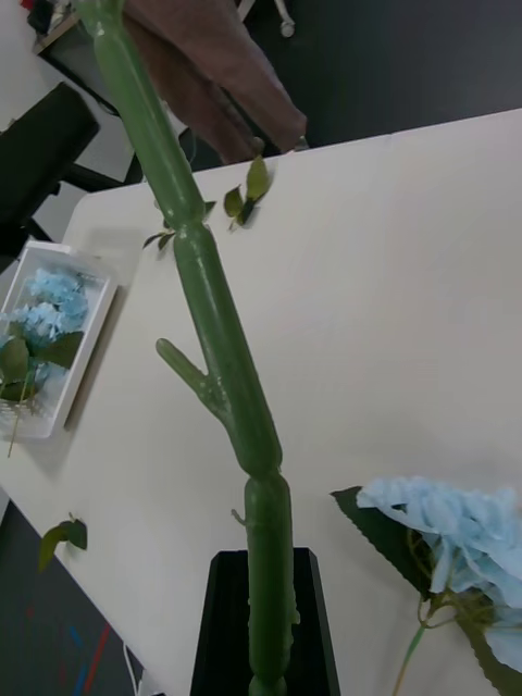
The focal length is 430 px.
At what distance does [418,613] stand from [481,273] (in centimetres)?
30.6

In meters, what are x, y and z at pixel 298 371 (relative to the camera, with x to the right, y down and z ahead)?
(0.051, 0.026, 0.509)

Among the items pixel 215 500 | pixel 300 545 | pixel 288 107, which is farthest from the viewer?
pixel 288 107

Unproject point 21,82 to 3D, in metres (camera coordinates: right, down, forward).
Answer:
(-1.199, -1.370, 2.163)

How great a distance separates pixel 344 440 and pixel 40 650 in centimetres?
231.5

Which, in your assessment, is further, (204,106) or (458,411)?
(204,106)

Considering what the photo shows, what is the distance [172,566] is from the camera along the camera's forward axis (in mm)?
554

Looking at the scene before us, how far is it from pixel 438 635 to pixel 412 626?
0.069 ft

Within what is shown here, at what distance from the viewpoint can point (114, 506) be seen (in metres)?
0.67

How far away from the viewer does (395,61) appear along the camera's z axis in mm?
1531

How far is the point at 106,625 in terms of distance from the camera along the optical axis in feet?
5.74

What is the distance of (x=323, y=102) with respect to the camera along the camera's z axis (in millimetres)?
1714

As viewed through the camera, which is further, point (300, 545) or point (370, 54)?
point (370, 54)

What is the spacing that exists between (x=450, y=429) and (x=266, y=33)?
2.40m

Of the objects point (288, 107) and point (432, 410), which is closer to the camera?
point (432, 410)

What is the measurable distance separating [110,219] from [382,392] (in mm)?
774

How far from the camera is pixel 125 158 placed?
8.798 ft

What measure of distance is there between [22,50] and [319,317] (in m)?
2.53

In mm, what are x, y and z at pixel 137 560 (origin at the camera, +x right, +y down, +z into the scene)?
(-167, 299, 600)

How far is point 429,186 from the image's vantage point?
1.517ft

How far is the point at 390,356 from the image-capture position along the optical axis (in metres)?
0.44

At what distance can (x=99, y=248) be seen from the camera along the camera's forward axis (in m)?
0.95

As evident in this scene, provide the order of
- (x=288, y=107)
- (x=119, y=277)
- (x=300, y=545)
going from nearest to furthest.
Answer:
1. (x=300, y=545)
2. (x=119, y=277)
3. (x=288, y=107)
